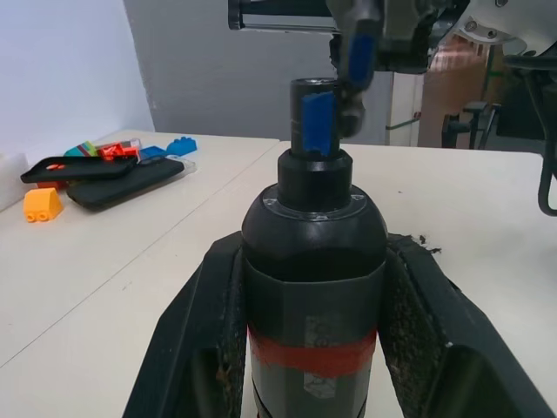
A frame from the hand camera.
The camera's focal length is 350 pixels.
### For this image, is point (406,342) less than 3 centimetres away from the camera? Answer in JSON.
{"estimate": false}

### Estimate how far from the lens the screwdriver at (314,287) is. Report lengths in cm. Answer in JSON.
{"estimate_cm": 6.9}

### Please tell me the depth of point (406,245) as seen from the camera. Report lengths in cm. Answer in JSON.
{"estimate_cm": 8.0}

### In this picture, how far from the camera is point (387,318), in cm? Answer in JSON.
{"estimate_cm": 7.9}

